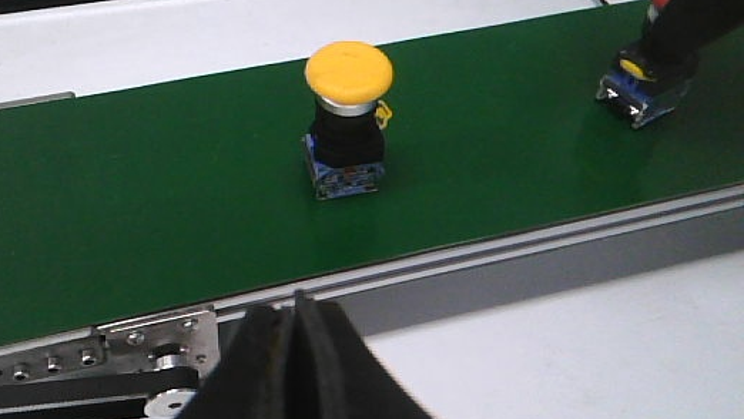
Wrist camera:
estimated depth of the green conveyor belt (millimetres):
351
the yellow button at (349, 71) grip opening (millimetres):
38
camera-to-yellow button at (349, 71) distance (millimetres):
305
